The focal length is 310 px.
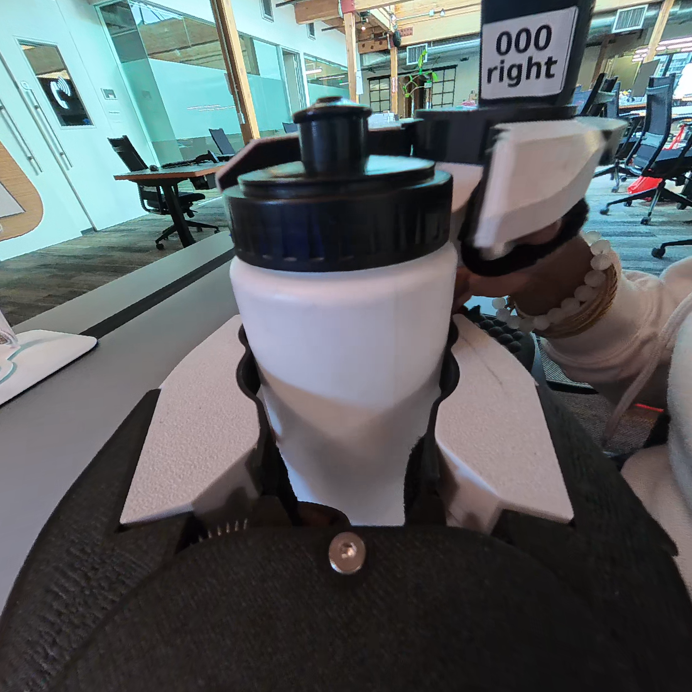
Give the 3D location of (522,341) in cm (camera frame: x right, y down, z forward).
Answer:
(18.1, -0.5, 31.5)

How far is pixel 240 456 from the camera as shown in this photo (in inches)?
2.72

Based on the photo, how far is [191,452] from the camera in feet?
0.233

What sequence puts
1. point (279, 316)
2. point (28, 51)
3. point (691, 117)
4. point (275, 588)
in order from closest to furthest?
point (275, 588)
point (279, 316)
point (691, 117)
point (28, 51)

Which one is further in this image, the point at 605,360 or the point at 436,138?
the point at 605,360

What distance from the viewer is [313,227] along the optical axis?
66mm

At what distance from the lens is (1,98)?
3250 millimetres

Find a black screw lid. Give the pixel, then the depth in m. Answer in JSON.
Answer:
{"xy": [337, 217], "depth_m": 0.065}

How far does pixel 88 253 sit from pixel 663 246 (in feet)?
16.731

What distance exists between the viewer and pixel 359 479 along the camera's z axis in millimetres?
109

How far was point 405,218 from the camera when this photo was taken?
0.222 ft

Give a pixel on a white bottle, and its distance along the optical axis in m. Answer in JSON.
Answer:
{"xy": [341, 349], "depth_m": 0.079}

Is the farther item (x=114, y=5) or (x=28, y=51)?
(x=114, y=5)

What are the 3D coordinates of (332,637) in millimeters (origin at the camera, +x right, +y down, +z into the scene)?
(-2, 38, 42)

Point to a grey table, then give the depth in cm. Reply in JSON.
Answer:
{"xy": [100, 390], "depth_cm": 35.1}

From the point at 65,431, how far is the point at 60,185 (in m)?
5.186

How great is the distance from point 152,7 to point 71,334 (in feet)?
19.903

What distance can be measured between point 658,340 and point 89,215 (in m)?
5.614

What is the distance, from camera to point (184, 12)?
4313 mm

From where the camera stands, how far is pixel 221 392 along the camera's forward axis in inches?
3.42
